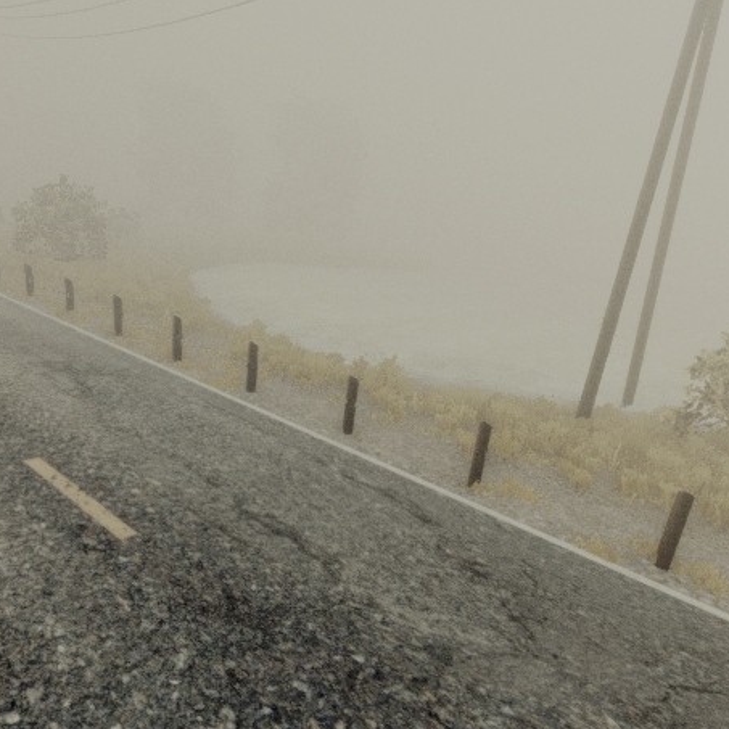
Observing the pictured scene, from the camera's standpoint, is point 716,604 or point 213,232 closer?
point 716,604

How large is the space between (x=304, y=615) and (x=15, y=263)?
2174 centimetres

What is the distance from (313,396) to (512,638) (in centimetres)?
701

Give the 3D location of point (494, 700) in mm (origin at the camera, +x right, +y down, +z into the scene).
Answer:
(997, 2565, 3742)

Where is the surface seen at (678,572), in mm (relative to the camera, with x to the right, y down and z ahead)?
(3813, 2527, 5993)

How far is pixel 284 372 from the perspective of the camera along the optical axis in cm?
1206

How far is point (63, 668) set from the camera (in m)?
3.65

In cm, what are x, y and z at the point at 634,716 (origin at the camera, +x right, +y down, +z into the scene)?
(208, 271, 374)

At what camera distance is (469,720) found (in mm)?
3560

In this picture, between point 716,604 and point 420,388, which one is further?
point 420,388

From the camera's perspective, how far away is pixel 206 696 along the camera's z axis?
11.6 feet

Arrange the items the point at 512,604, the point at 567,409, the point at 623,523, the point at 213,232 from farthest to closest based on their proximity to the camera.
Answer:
the point at 213,232, the point at 567,409, the point at 623,523, the point at 512,604

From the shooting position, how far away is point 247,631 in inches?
163

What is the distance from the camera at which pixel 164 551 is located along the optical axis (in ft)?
16.4

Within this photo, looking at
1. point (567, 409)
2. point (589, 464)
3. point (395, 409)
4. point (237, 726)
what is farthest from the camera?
point (567, 409)

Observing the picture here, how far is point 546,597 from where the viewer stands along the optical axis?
16.5ft

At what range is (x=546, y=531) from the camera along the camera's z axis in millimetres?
6597

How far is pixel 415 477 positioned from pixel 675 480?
14.6ft

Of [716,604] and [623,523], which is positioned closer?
[716,604]

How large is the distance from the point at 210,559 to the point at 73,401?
4813 mm
